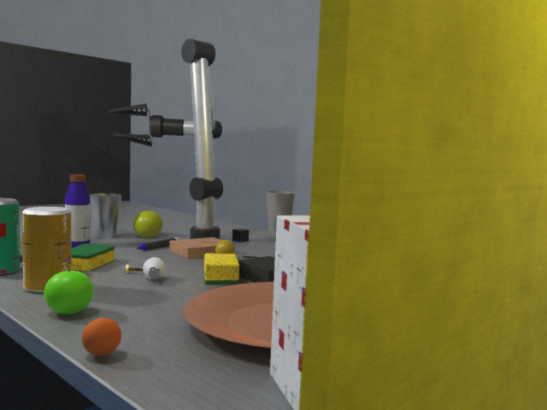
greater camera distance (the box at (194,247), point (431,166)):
the box at (194,247)
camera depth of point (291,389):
467 mm
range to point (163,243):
1136 mm
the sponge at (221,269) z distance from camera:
858 mm
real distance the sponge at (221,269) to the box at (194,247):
206 mm
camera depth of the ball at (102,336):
548 mm
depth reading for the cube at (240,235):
1233 mm
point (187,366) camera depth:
544 mm
